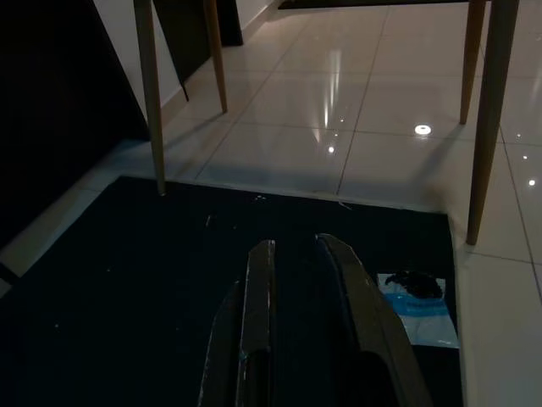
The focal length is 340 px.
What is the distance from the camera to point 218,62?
4.833ft

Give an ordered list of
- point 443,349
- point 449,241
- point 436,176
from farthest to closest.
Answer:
point 436,176 > point 449,241 > point 443,349

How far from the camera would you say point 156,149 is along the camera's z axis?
1.193 m

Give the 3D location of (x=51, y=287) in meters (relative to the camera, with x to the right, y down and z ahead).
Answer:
(-0.680, 0.274, 1.057)

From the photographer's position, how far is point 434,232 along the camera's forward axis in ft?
3.333

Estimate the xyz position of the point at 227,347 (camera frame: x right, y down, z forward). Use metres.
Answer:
(-0.009, 0.029, 0.067)

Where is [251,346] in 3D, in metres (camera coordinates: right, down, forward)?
(-0.004, 0.028, 0.066)

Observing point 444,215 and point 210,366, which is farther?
point 444,215

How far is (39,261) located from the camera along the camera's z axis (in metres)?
1.146

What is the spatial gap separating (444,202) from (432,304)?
1.262ft

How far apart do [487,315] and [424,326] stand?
0.160 meters

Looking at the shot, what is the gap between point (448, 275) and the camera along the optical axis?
0.910 metres

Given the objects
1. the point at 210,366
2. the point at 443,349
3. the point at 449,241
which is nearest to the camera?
the point at 210,366

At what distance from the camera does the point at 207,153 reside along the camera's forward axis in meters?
1.481

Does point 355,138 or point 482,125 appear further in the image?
point 355,138

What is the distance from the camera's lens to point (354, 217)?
1098 millimetres

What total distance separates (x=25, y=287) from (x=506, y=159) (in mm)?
1651

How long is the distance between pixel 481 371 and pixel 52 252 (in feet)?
4.238

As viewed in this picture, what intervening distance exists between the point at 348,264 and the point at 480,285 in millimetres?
982

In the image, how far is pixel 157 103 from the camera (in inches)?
43.24

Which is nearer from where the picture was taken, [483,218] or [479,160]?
[479,160]

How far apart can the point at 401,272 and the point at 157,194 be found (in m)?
0.901

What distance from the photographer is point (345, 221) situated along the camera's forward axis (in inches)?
42.91
